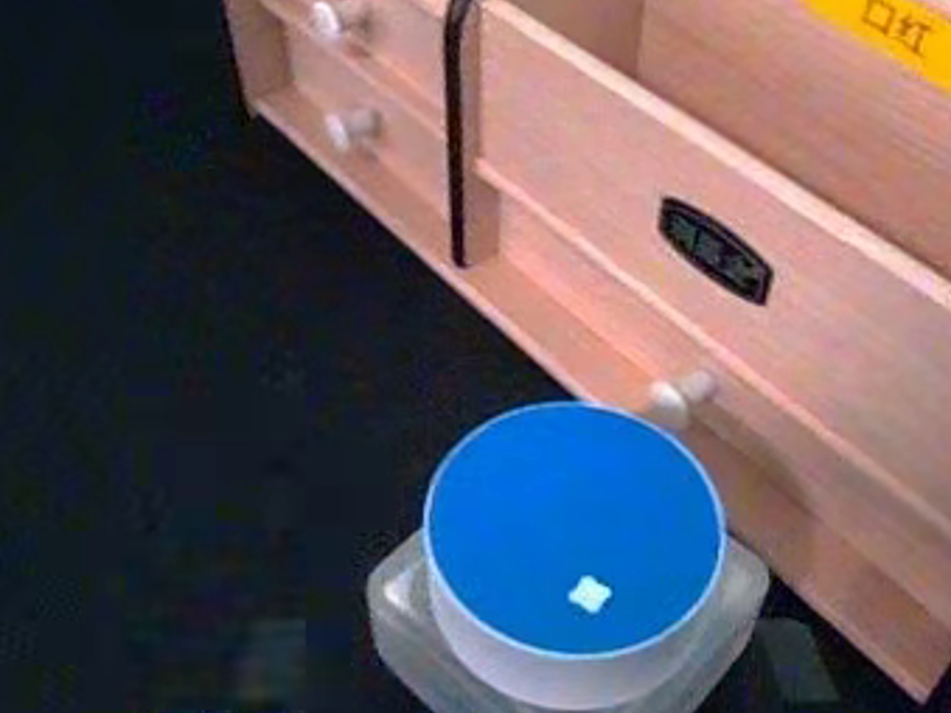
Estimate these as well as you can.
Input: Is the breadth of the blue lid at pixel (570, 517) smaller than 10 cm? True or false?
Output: true
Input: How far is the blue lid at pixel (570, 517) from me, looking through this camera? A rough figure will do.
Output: The blue lid at pixel (570, 517) has a depth from the camera of 8 in.
